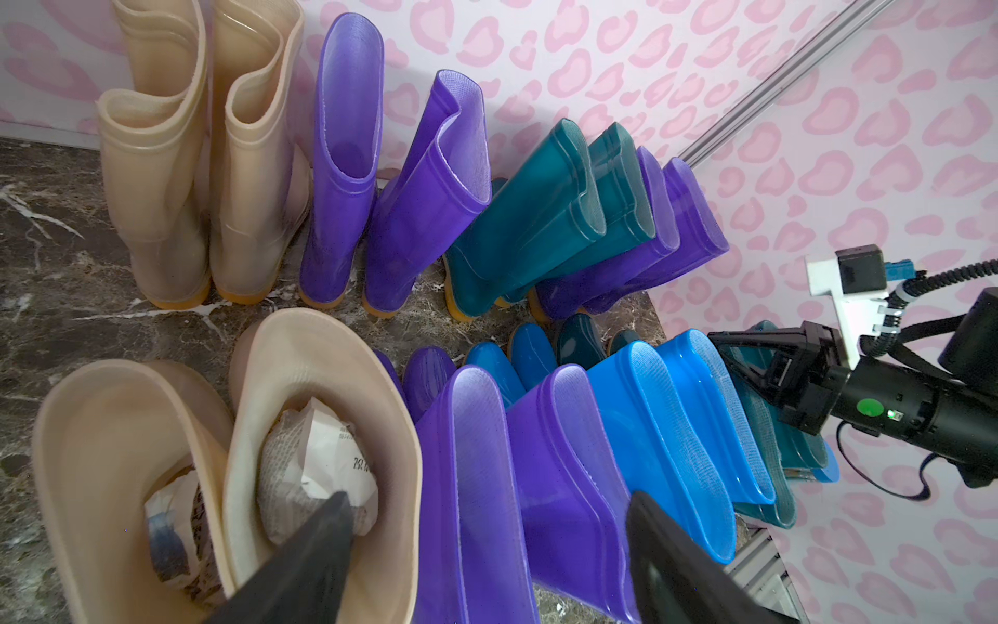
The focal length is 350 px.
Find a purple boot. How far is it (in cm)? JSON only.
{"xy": [351, 63], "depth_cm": 27.4}
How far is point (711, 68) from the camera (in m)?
0.608
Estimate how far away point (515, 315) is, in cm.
62.0
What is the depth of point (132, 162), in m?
0.199
